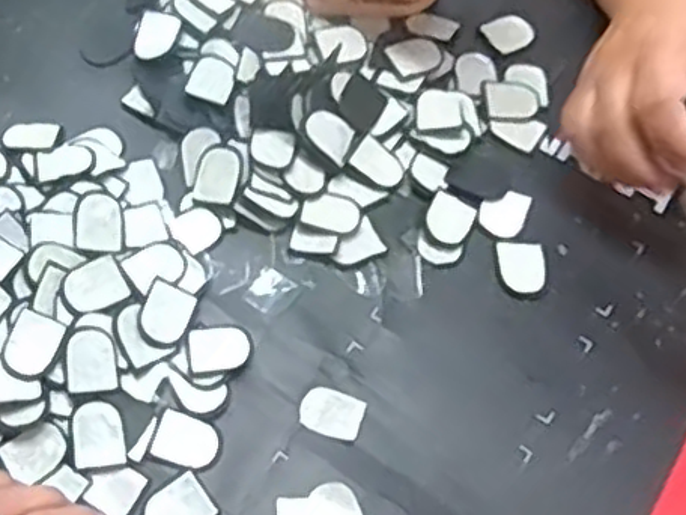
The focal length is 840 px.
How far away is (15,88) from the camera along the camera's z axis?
0.471m

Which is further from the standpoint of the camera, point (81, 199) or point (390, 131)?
point (390, 131)

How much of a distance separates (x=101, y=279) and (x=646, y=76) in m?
0.279

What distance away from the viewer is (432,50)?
0.531 meters

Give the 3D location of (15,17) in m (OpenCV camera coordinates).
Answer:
(-0.200, -0.148, 0.496)

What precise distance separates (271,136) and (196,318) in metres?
0.113

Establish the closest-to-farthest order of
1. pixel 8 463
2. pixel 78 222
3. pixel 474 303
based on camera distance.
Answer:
pixel 8 463 < pixel 78 222 < pixel 474 303

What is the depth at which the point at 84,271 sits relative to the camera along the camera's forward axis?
1.346ft

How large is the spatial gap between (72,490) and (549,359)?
248 mm

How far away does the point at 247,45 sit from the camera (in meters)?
0.486

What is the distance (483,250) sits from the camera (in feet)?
1.565

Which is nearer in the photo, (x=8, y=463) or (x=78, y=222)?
(x=8, y=463)

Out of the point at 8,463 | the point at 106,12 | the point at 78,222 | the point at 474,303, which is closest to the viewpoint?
the point at 8,463

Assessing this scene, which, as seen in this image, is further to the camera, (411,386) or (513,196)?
(513,196)

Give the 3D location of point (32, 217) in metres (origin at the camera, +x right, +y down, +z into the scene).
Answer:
(-0.162, -0.021, 0.420)

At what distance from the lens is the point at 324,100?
0.479 meters

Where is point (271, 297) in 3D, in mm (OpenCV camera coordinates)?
(-38, 21, 441)

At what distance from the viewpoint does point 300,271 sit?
1.477 ft

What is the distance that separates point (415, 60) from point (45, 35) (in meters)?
0.222

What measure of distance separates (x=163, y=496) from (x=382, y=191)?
0.674 feet

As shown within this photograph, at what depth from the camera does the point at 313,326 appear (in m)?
0.440

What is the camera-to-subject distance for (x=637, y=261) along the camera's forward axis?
494mm

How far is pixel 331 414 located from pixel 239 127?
16.6 centimetres
